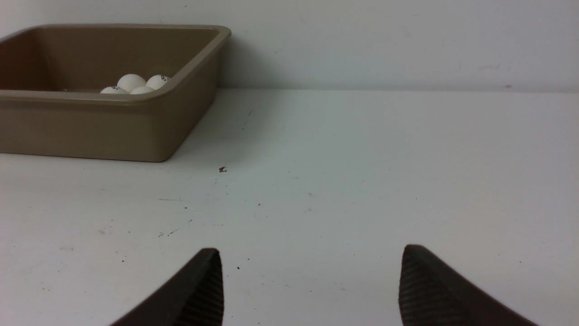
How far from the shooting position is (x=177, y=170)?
0.43 metres

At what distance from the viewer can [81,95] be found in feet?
1.25

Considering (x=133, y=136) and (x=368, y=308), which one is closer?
(x=368, y=308)

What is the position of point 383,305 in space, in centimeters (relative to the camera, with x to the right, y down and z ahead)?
(5.9, 9.3, 28.4)

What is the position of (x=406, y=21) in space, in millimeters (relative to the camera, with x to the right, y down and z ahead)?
(140, -192, 531)

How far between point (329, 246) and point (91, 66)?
0.45 metres

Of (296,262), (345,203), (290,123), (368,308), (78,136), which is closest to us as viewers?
(368,308)

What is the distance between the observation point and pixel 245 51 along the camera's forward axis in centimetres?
57.5

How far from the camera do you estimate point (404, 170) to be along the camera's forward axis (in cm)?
41.7

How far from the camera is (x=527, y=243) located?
32.7cm

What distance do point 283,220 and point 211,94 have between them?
25.5cm

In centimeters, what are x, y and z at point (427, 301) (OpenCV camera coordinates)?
(3.0, 3.1, 9.7)

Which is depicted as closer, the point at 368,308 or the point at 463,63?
the point at 368,308

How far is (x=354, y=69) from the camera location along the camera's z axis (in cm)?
57.8

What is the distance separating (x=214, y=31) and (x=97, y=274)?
0.33 m

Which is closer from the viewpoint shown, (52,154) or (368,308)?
(368,308)

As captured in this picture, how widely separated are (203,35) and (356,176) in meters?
0.28

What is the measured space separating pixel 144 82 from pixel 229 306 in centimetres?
37.9

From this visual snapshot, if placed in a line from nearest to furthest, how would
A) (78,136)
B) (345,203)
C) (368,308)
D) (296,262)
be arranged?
(368,308)
(296,262)
(345,203)
(78,136)

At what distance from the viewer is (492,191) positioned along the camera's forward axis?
383mm

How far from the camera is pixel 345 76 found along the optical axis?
0.58m

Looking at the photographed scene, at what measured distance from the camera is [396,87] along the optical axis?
588 mm

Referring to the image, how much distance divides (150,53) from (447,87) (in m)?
0.41
